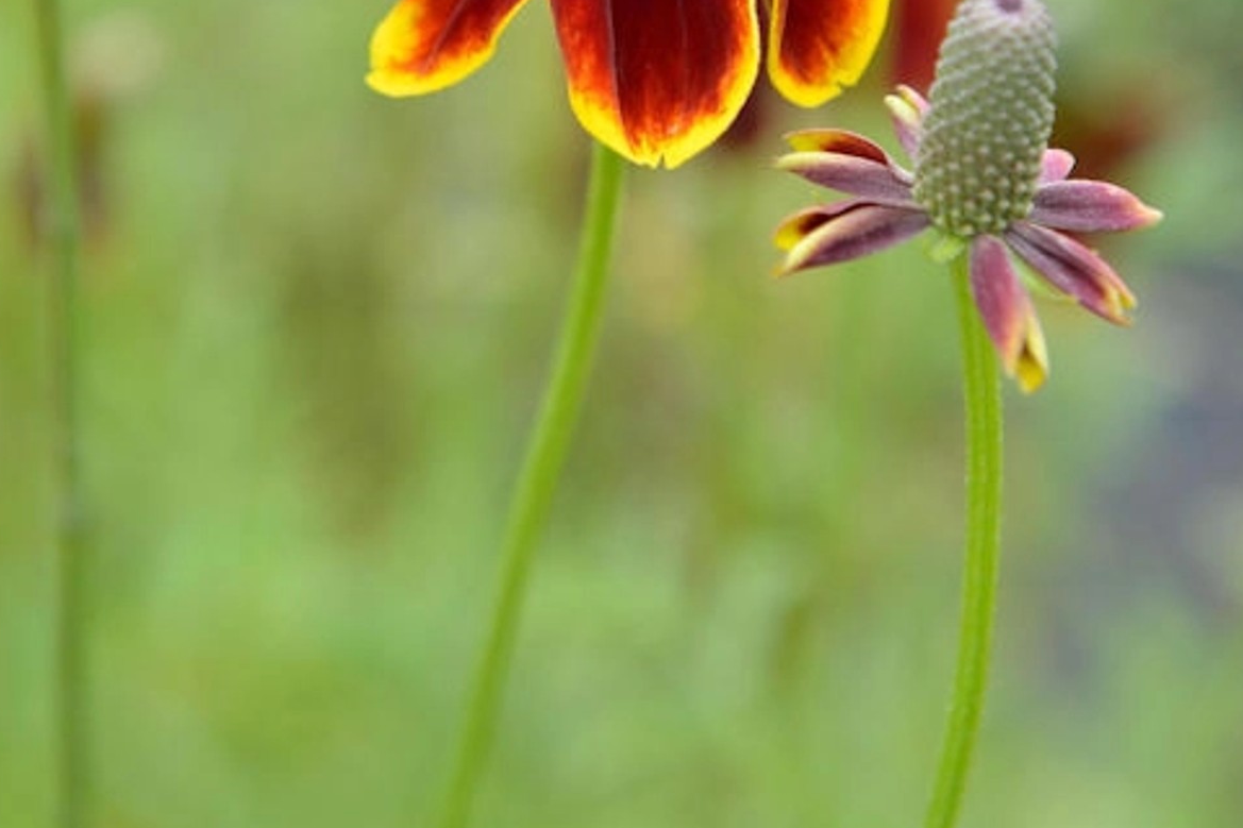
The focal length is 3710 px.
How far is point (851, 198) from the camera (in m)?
0.28
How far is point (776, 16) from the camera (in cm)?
29.5
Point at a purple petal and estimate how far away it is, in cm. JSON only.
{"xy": [1007, 314], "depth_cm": 26.7}
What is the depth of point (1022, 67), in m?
0.28
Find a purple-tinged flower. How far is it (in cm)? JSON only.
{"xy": [975, 181], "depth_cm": 27.6}
